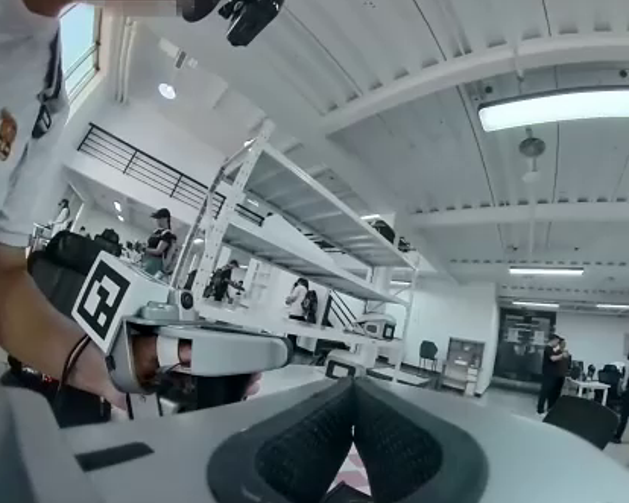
(1) Between the spot at pixel (210, 202) and the spot at pixel (439, 280), what's closest to the camera?
Solution: spot at pixel (210, 202)
(2) what is distance of the spot at pixel (508, 210) to the camera
Report lengths in meters. Round it. Leave out the unit.
Solution: 2.3
(3) What's the camera's distance to the spot at pixel (321, 155) in meters? Round it. Leave out the unit.
Solution: 2.4
(4) quick q: the spot at pixel (154, 207) farther from cam than the spot at pixel (461, 107)?
Solution: Yep
(5) Need depth of the spot at pixel (380, 266) from the camera. Report lengths in meters. Round it. Leave out the unit.
Solution: 2.8
(6) Estimate the real-world distance between the spot at pixel (210, 202) and the spot at pixel (321, 155). Report lengths in meters. Round it. Leave out the unit.
Solution: 1.4
